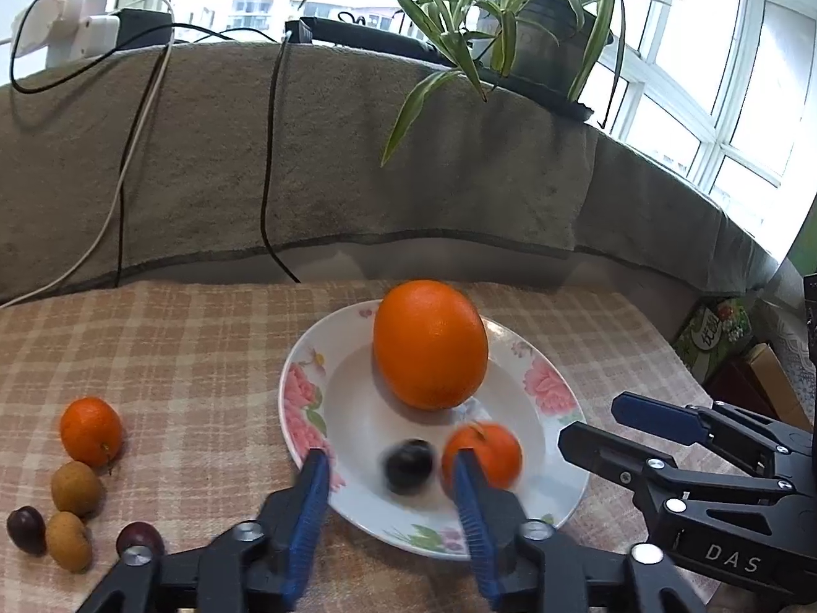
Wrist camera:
Cutting a taut straight cable from the camera to each object, which object, the dark cherry located at (136, 534) or the large orange located at (431, 342), gets the shorter cable? Return JSON.
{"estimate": "the dark cherry"}
Would shifting the dark round plum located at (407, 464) to the right, in the camera's view, reduce its clearance from the dark cherry located at (136, 534)? Return JSON.
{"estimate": "no"}
Suppose someone rolled the dark cherry located at (136, 534) directly at the dark round plum. Would it head toward the left or right of the photo? Return JSON.
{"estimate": "right"}
Centered and lined up on top of the large orange located at (431, 342), would the dark round plum extend past both ends of it? Return JSON.
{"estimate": "no"}
If you rescaled a life-size picture of the dark round plum to the real size of the large orange located at (431, 342), would it get bigger? Return JSON.
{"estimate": "yes"}
